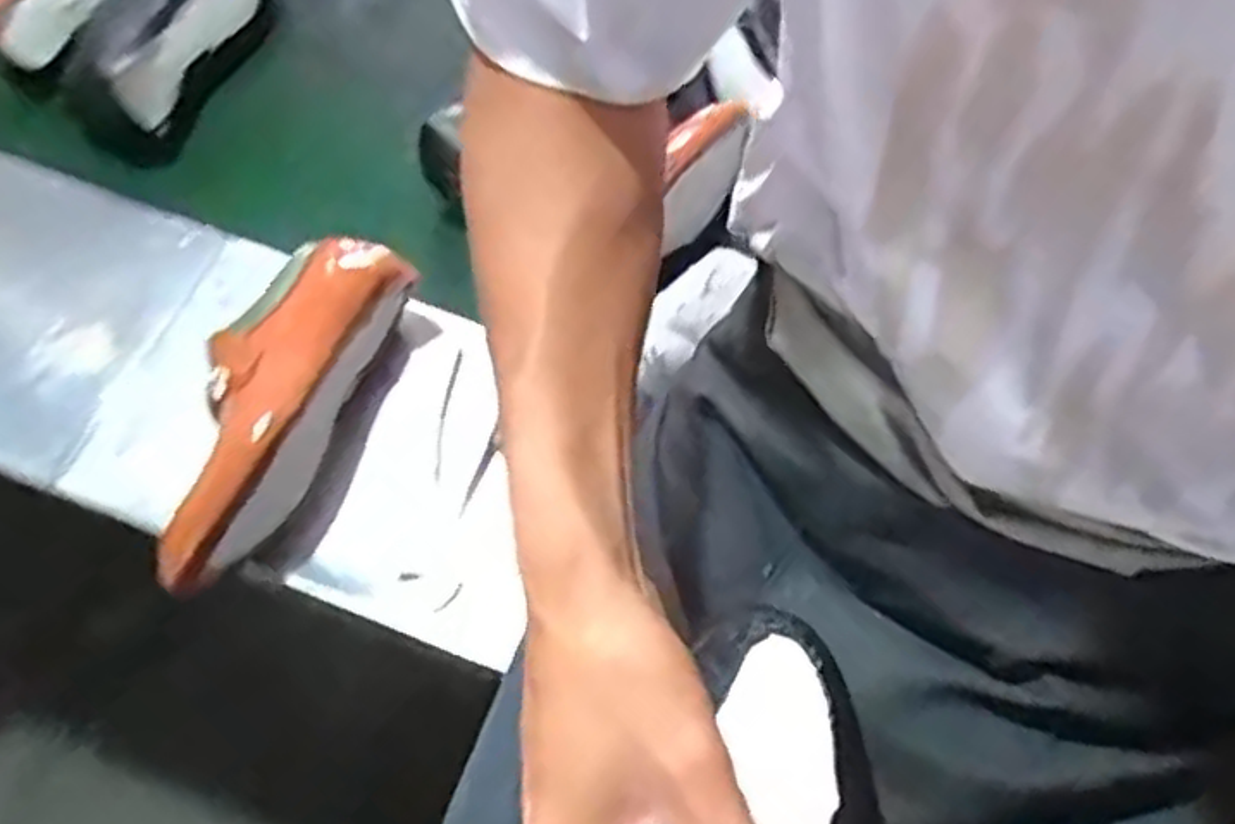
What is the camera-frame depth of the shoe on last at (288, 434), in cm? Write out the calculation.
Opposite edges: (354, 239), (168, 591)
Physical size across the view ≈ 26.7 cm
Apparent size = √((354 - 168)² + (591 - 239)²) = 398 px
Focal length ≈ 1020 px
Depth = focal length × physical size / apparent size = 1020 × 26.7 / 398 = 68.4 cm
